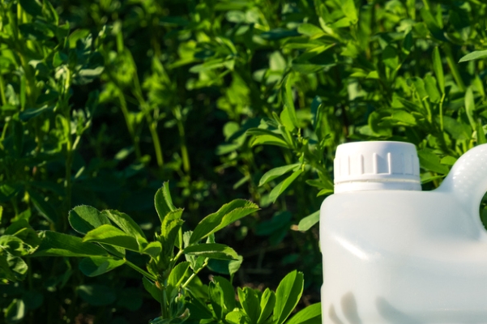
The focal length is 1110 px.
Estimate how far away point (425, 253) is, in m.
0.533
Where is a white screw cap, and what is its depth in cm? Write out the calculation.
Location: (376, 167)
Opposite edges: (333, 167), (420, 167)
Apparent size = 420 − 333 = 87 px
True size ≈ 4.3 cm
Distance = focal length × true size ÷ apparent size = 1110 × 4.3 ÷ 87 = 54.9 cm
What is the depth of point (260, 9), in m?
0.783
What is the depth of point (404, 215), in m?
0.539
